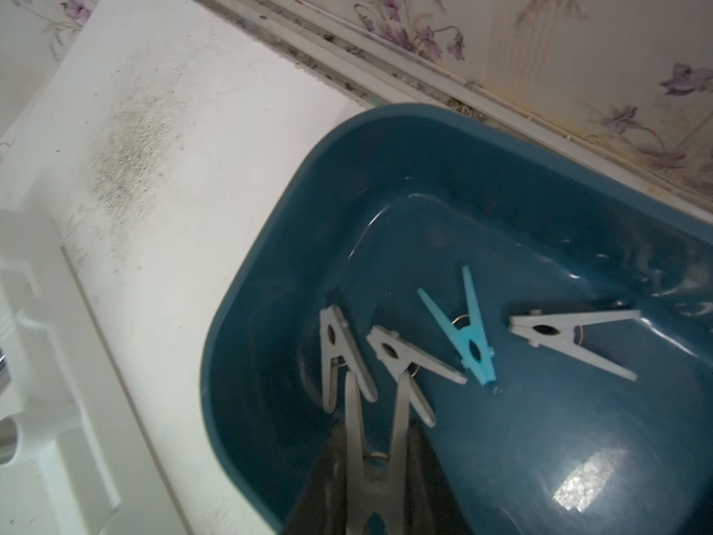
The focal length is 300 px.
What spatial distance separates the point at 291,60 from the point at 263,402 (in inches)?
8.95

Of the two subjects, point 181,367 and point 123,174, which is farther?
point 123,174

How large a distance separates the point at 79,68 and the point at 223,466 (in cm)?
40.4

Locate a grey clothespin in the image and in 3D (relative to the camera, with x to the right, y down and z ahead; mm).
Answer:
[375, 495], at (4, 46, 65)

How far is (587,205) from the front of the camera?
105mm

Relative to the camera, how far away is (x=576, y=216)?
0.114 metres

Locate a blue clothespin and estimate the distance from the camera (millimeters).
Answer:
(467, 333), 152 millimeters

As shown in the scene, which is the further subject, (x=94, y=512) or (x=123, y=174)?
(x=123, y=174)

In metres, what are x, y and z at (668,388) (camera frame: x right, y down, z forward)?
(0.143, 0.052, 0.128)

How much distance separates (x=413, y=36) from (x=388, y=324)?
0.220 metres

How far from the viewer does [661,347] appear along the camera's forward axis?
0.425ft

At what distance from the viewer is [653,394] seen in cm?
13.0

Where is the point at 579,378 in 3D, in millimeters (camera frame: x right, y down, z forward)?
(110, 51, 141)

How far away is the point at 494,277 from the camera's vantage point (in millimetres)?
157

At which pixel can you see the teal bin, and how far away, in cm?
(268, 277), 14.9 cm

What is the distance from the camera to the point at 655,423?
0.129m

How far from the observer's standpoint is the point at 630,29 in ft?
0.445

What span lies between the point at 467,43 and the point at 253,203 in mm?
188

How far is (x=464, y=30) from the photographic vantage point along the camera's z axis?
20.2cm
